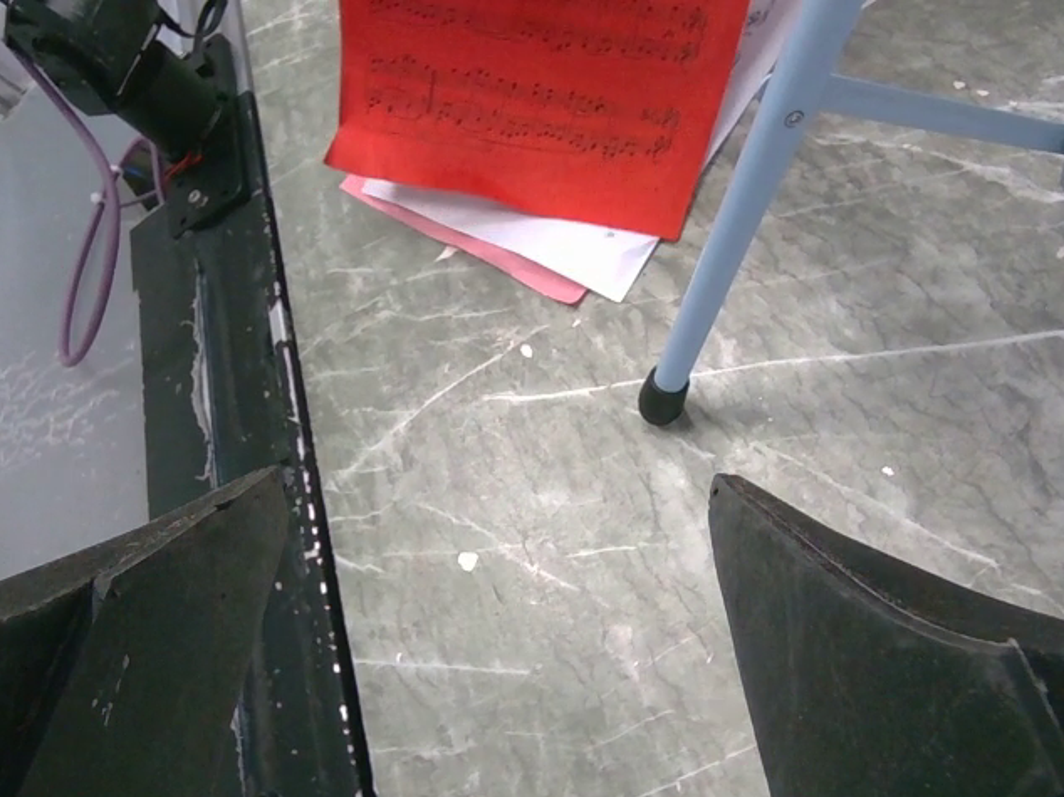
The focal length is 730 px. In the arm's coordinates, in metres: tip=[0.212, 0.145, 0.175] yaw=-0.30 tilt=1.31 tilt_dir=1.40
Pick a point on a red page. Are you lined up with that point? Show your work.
Red page: pixel (534, 104)
Going straight down, the gripper lands at: (688, 600)
Error right in the picture ~ -0.047 m
Error up in the picture ~ 0.244 m
Picture right, in the arm's axes = (cos(yaw), sin(yaw)) = (cos(-0.30), sin(-0.30)) = (0.955, -0.296)
Picture up, in the arm's axes = (-sin(yaw), cos(yaw)) = (0.296, 0.955)
Move = error right * picture right + error up * picture up = -0.047 * (0.955, -0.296) + 0.244 * (0.296, 0.955) = (0.027, 0.247) m
Target = tip + move = (0.212, 0.145) + (0.027, 0.247) = (0.239, 0.392) m
Length of the move = sqrt(0.027**2 + 0.247**2) = 0.248 m
Lined up (within 0.02 m)? 0.248 >= 0.02, so no
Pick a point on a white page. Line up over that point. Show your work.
White page: pixel (598, 255)
Going straight down, the gripper lands at: (688, 600)
Error right in the picture ~ -0.029 m
Error up in the picture ~ 0.168 m
Picture right, in the arm's axes = (cos(yaw), sin(yaw)) = (cos(-0.30), sin(-0.30)) = (0.955, -0.296)
Picture up, in the arm's axes = (-sin(yaw), cos(yaw)) = (0.296, 0.955)
Move = error right * picture right + error up * picture up = -0.029 * (0.955, -0.296) + 0.168 * (0.296, 0.955) = (0.022, 0.169) m
Target = tip + move = (0.212, 0.145) + (0.022, 0.169) = (0.234, 0.314) m
Length of the move = sqrt(0.022**2 + 0.169**2) = 0.170 m
Lined up to begin with (within 0.02 m)? 0.170 >= 0.02, so no
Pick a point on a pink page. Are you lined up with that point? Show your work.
Pink page: pixel (529, 272)
Going straight down, the gripper lands at: (688, 600)
Error right in the picture ~ -0.067 m
Error up in the picture ~ 0.171 m
Picture right, in the arm's axes = (cos(yaw), sin(yaw)) = (cos(-0.30), sin(-0.30)) = (0.955, -0.296)
Picture up, in the arm's axes = (-sin(yaw), cos(yaw)) = (0.296, 0.955)
Move = error right * picture right + error up * picture up = -0.067 * (0.955, -0.296) + 0.171 * (0.296, 0.955) = (-0.013, 0.183) m
Target = tip + move = (0.212, 0.145) + (-0.013, 0.183) = (0.199, 0.328) m
Length of the move = sqrt((-0.013)**2 + 0.183**2) = 0.183 m
Lined up (within 0.02 m)? 0.183 >= 0.02, so no
